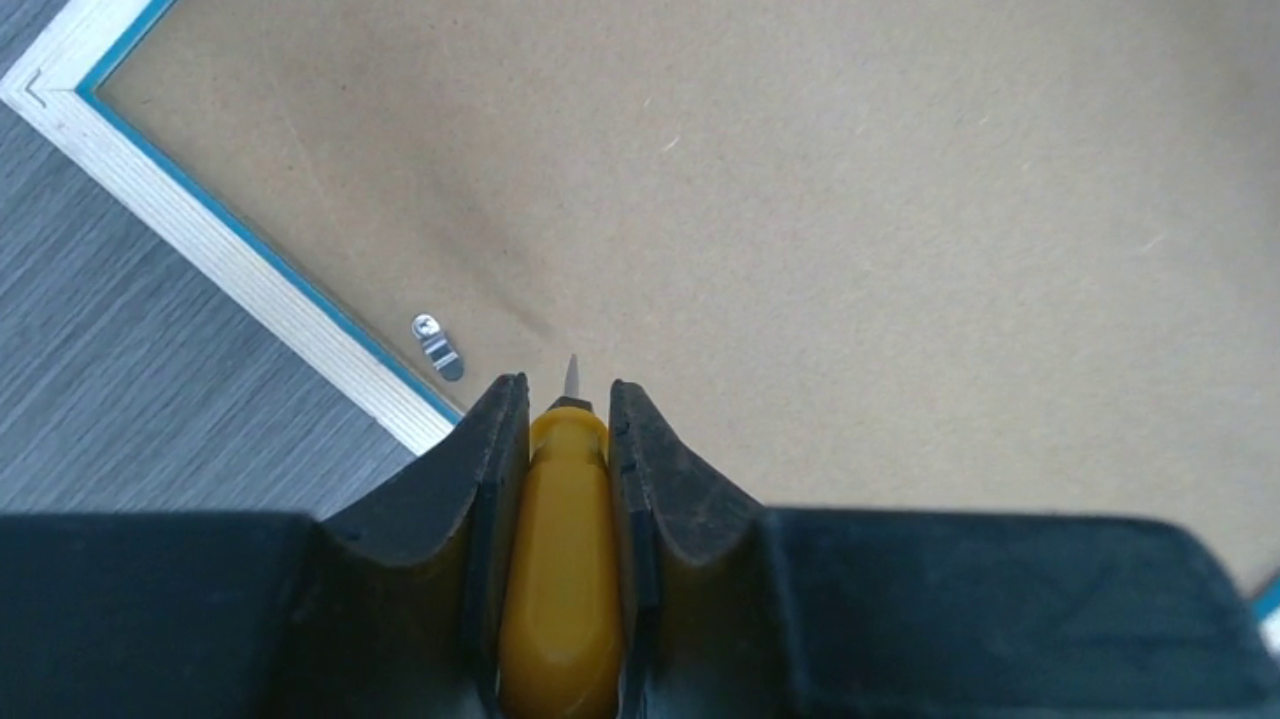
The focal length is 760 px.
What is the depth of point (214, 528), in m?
0.034
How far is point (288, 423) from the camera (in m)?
0.245
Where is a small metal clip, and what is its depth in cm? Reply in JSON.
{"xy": [430, 334], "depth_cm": 23.8}
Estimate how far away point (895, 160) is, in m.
0.236
